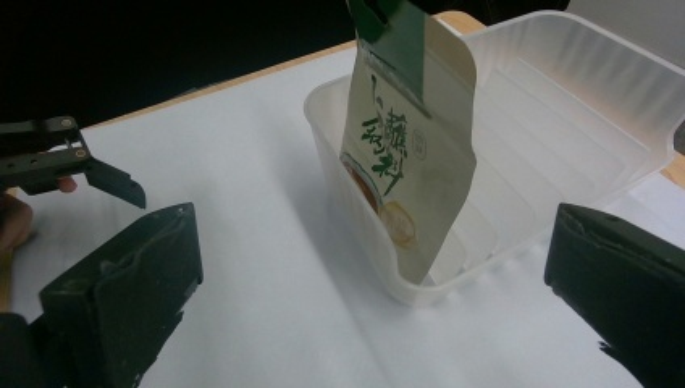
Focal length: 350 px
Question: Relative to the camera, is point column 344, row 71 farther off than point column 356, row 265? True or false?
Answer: true

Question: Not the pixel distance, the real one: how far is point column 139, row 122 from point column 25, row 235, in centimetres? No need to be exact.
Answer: about 15 cm

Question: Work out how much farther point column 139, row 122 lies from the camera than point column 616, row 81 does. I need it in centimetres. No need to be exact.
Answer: about 10 cm

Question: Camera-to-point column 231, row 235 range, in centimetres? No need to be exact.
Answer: about 28 cm

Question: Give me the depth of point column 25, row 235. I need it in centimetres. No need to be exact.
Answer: about 27 cm

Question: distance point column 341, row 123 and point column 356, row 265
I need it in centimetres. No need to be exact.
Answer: about 10 cm

